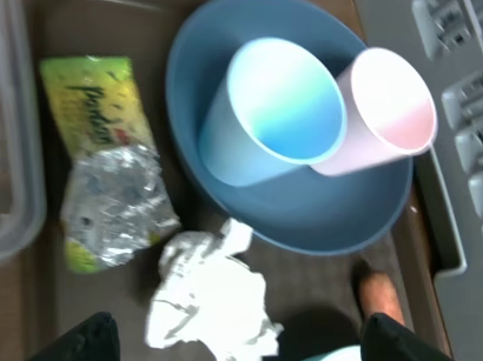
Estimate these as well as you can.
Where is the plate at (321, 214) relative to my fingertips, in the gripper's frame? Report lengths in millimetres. Right 65 mm, down 70 mm, forward 191 mm.
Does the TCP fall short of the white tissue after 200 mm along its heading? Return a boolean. False
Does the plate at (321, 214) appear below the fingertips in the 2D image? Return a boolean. False.
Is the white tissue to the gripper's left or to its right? Left.
